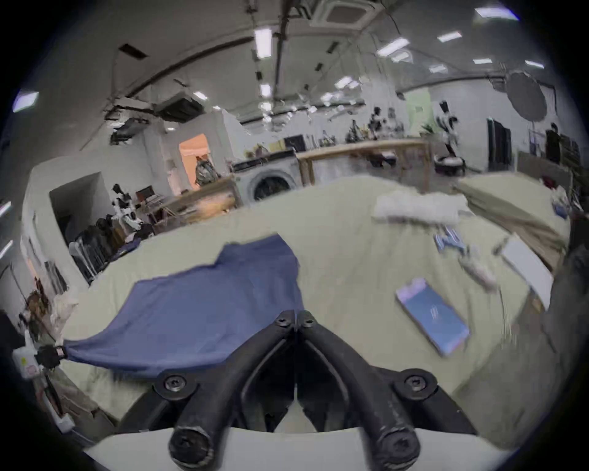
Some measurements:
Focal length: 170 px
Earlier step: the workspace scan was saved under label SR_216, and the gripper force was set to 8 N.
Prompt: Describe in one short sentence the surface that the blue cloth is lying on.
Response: It is lying on a broad surface covered with a pale greenish-cream cloth.

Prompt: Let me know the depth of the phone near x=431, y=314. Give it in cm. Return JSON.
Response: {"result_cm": 21.3}

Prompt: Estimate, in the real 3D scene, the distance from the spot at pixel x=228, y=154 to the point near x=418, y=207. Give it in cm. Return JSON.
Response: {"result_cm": 651.2}

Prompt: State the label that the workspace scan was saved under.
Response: SR_216

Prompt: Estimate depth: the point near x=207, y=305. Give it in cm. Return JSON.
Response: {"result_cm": 36.9}

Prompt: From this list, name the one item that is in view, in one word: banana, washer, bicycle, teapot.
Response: Washer

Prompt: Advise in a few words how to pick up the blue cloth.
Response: Pinch an edge and lift gently.

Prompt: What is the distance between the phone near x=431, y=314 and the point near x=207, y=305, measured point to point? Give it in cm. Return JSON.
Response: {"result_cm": 46.7}

